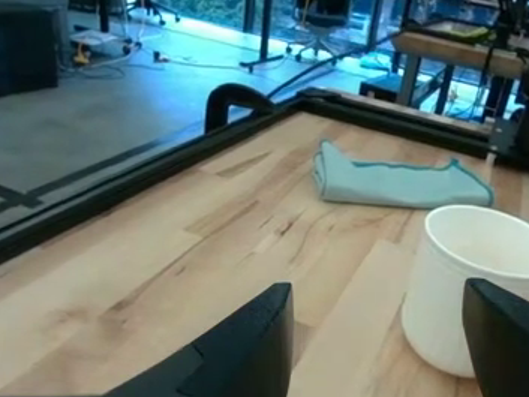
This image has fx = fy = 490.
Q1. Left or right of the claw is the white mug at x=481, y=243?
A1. Right

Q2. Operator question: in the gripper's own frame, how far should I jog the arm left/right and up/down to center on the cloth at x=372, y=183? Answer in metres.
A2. Right 0.034 m, then down 0.094 m

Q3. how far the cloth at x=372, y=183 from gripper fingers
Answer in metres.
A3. About 0.439 m

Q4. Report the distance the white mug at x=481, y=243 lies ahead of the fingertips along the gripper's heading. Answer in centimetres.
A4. About 21.0 cm

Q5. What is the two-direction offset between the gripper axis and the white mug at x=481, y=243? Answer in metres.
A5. Right 0.092 m, then down 0.075 m

